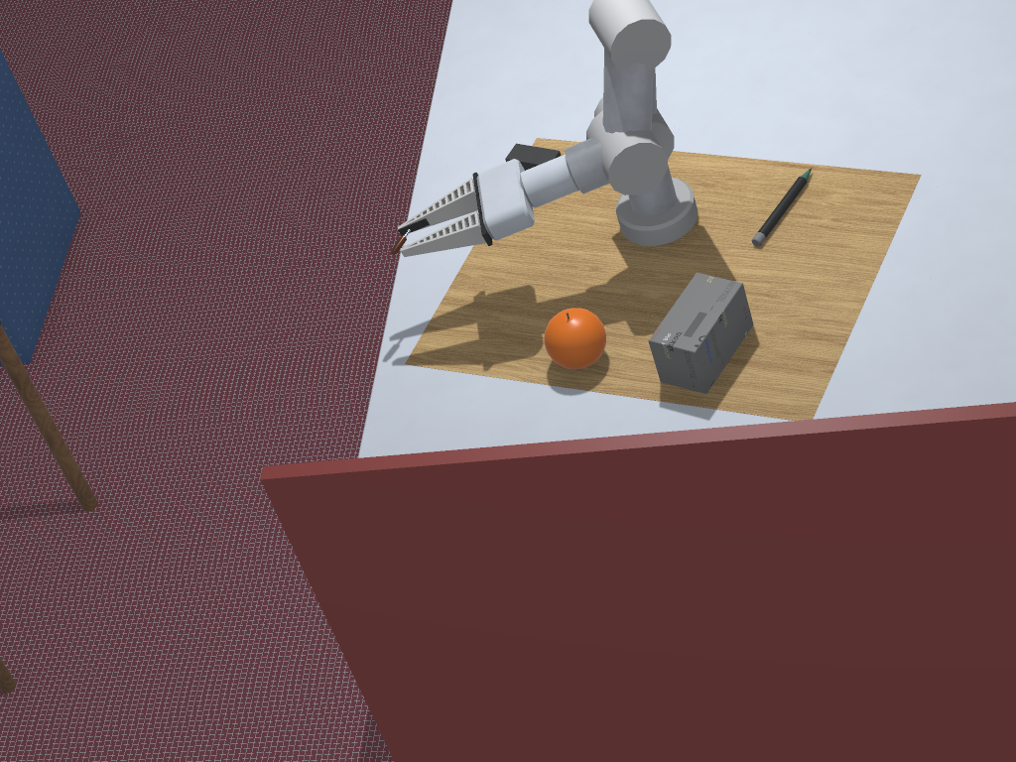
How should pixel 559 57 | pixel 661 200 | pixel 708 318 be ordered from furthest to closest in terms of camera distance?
pixel 559 57, pixel 661 200, pixel 708 318

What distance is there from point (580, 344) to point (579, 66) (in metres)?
0.614

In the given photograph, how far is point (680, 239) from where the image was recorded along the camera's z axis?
3.230m

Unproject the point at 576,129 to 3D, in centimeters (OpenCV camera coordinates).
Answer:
(9.4, -34.3, 343.7)

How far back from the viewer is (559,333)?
306.8 cm

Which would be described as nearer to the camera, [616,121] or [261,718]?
[616,121]

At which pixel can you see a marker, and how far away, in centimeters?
(781,209), 320.4 centimeters

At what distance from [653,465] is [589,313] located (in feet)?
1.387

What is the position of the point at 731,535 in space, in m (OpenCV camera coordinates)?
(0.246, 0.170, 2.774)

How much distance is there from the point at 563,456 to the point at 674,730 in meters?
0.502

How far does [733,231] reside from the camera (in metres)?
3.215

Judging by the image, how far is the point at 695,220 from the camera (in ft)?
10.621

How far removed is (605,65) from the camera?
306.0 cm

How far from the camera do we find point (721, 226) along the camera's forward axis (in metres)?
3.227

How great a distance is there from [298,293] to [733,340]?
1596mm

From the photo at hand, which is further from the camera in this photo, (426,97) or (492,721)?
(426,97)

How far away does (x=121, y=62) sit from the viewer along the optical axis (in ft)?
16.891

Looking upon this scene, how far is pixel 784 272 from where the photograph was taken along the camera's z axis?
10.302ft
